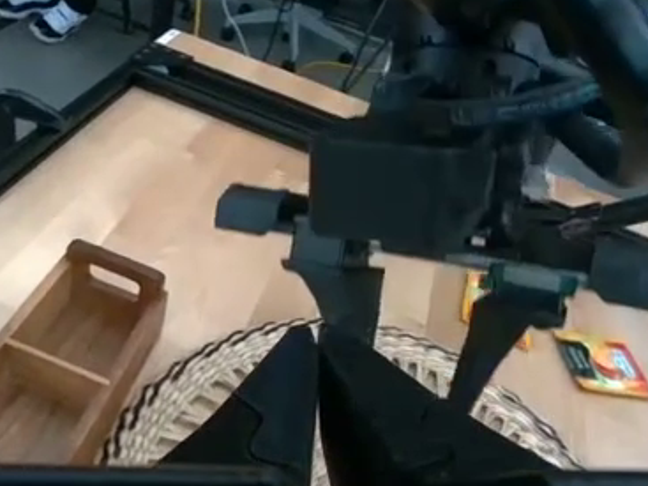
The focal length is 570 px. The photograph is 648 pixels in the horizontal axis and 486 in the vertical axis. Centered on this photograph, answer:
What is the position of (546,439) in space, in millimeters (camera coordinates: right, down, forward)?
(166, 148, 451)

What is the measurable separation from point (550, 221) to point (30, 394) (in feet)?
1.01

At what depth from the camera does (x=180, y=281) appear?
0.46 m

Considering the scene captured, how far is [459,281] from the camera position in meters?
0.57

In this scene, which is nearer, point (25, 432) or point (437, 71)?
point (437, 71)

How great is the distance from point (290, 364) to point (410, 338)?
41.0 cm

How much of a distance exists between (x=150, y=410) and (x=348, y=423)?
1.067ft

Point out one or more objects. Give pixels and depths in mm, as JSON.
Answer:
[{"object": "wooden box", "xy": [50, 368], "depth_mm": 322}]

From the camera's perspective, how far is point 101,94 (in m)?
0.59

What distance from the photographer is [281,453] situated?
6.1 centimetres

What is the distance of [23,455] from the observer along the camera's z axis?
31.0 centimetres

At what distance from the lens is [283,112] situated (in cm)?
67.9

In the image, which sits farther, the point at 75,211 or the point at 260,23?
the point at 260,23

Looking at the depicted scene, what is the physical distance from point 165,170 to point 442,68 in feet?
1.28

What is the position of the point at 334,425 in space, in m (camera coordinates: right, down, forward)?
(0.001, 0.026, 0.081)

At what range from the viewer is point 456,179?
0.17 m

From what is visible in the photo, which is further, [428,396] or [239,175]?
[239,175]

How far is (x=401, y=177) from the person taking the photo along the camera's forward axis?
17.3 centimetres
